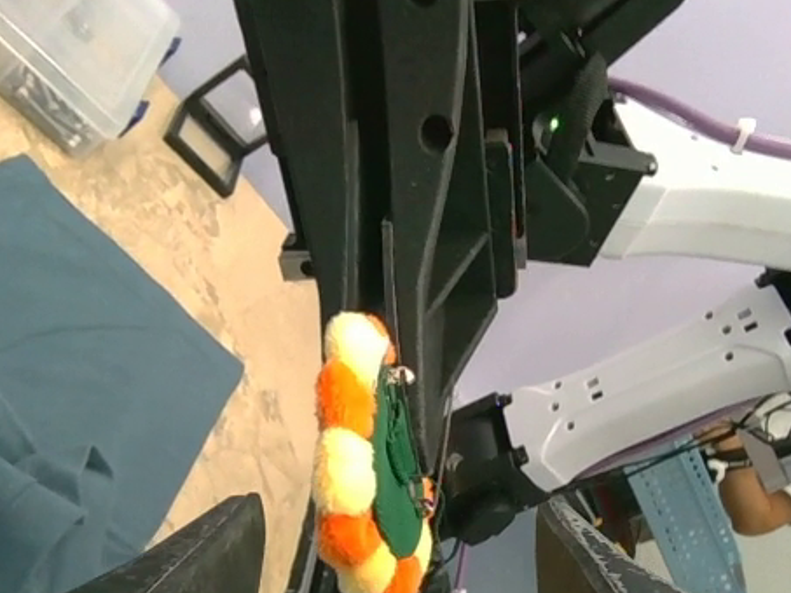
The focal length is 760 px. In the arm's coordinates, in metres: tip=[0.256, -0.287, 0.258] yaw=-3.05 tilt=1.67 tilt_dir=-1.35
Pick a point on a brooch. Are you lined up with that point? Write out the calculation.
Brooch: pixel (358, 464)
Going straight down, the gripper lands at: (382, 521)
Error right in the picture ≈ -0.014 m
Error up in the picture ≈ 0.001 m
Picture right, in the arm's axes = (cos(yaw), sin(yaw)) = (cos(-3.05), sin(-3.05)) = (-0.996, -0.091)
Picture up, in the arm's axes = (-sin(yaw), cos(yaw)) = (0.091, -0.996)
Move = error right × picture right + error up × picture up = -0.014 × (-0.996, -0.091) + 0.001 × (0.091, -0.996) = (0.014, 0.000) m
Goal = tip + move = (0.256, -0.287) + (0.014, 0.000) = (0.270, -0.287) m
Length of the move = √(0.014² + 0.000²) = 0.014 m
Lined up (within 0.02 m)? 0.014 < 0.02, so yes
